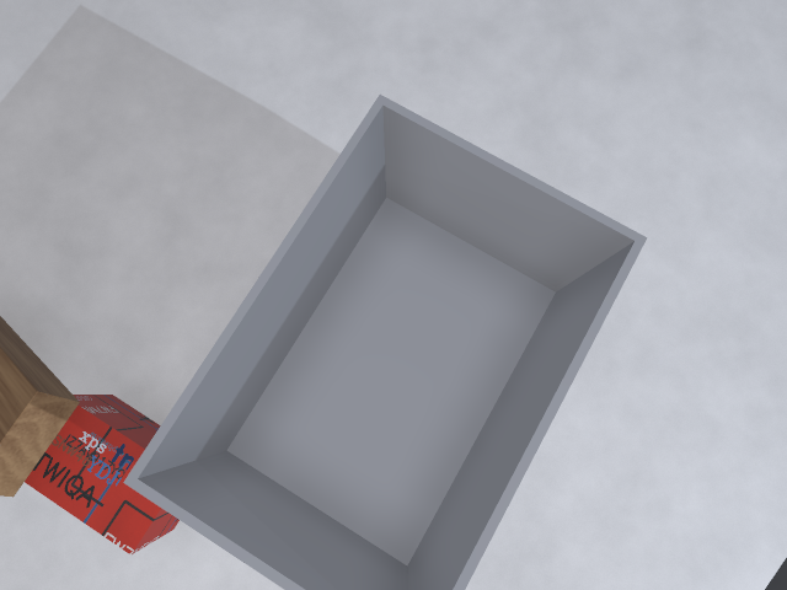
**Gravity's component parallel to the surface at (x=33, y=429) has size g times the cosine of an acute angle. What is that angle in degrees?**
Approx. 28°

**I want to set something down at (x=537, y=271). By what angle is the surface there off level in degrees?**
Approx. 90°

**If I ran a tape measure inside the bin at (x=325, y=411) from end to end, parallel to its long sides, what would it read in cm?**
Approx. 23.5 cm

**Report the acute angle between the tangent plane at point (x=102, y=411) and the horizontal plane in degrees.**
Approx. 90°

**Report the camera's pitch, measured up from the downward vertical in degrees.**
Approx. 11°

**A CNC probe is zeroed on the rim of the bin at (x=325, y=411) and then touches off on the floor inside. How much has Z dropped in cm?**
Approx. 13.8 cm

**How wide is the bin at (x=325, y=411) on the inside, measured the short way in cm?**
Approx. 15.8 cm

